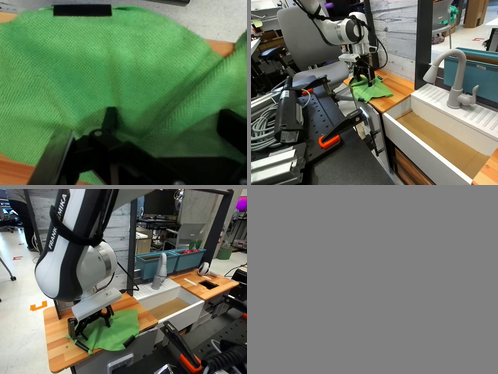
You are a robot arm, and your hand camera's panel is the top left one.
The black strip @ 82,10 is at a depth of 16 cm.
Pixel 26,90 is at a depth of 16 cm.
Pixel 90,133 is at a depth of 11 cm.
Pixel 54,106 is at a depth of 16 cm.
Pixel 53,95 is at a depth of 16 cm.
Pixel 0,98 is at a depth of 16 cm.
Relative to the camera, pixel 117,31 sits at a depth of 15 cm.
